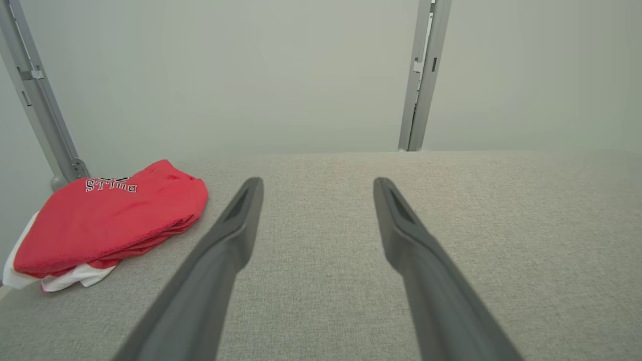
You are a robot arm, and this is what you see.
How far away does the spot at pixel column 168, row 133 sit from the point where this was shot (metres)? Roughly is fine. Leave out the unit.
0.77
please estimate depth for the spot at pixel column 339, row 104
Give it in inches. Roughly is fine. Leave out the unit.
30
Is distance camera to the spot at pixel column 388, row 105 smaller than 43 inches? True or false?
True
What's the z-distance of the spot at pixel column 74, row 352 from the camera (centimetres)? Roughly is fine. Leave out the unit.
21
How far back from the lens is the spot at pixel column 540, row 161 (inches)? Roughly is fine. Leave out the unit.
20
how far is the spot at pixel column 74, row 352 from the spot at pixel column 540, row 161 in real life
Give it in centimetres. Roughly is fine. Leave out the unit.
68
